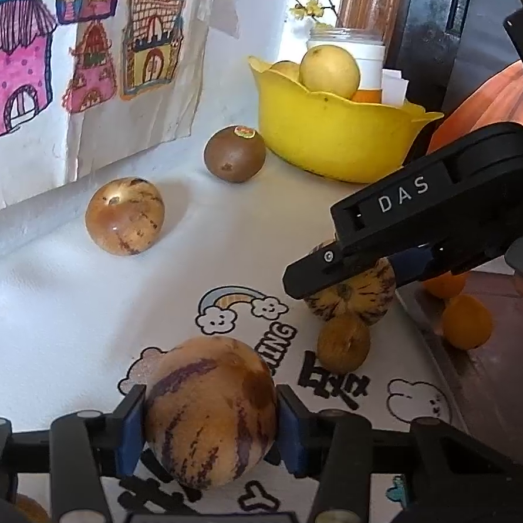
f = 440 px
- Does the width of the small brown fruit seen at column 233, row 157 exceed 9 centimetres? True or false?
- false
- I want to know how far the yellow fruit seen at column 328, row 69 is from the yellow bowl seen at column 338, row 138. Answer in centimeters. No need to be exact. Don't use digits.
- seven centimetres
